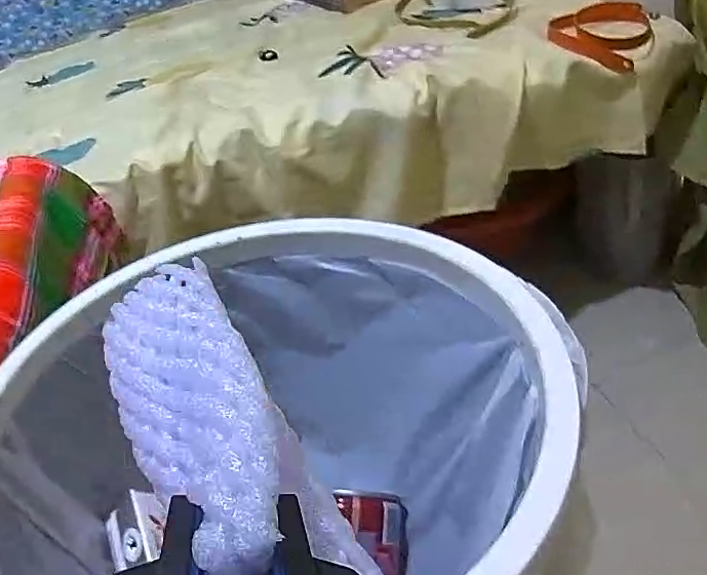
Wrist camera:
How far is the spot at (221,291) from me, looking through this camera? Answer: 32.7 cm
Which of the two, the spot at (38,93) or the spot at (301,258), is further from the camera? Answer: The spot at (38,93)
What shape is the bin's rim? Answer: The rim is round.
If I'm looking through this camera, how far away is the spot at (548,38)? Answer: 80.7 cm
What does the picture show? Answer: A gripper holds a white foam net over a lined white bin, next to a bed or table draped in a pale yellow patterned cloth.
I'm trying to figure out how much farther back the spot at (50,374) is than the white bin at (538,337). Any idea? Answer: 4.0 cm
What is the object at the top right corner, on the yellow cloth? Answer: A coiled orange strap
